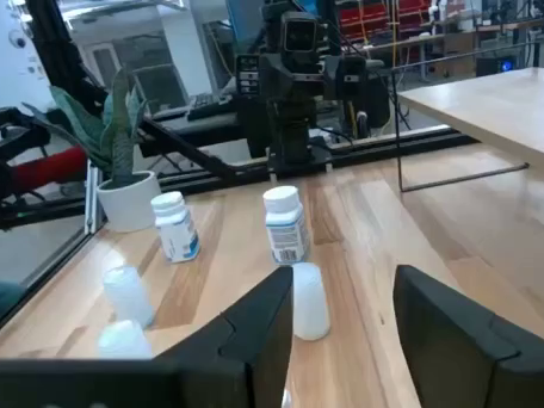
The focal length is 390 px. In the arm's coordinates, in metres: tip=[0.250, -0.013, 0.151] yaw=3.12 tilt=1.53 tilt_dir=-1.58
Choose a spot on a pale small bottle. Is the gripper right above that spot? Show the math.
Pale small bottle: pixel (122, 285)
Where the gripper would land: below the picture
Offset right in the picture ≈ -0.212 m
Offset up in the picture ≈ 0.220 m
Picture right, in the arm's axes = (cos(yaw), sin(yaw)) = (cos(3.12), sin(3.12)) = (-1.000, 0.022)
Picture up, in the arm's axes = (-sin(yaw), cos(yaw)) = (-0.022, -1.000)
Move = offset right * picture right + offset up * picture up = -0.212 * (-1.000, 0.022) + 0.220 * (-0.022, -1.000) = (0.207, -0.225) m
Goal = tip + move = (0.250, -0.013) + (0.207, -0.225) = (0.457, -0.238) m
Length of the move = sqrt(0.207^2 + (-0.225)^2) = 0.306 m
Lined up (within 0.02 m)? 0.306 >= 0.02, so no
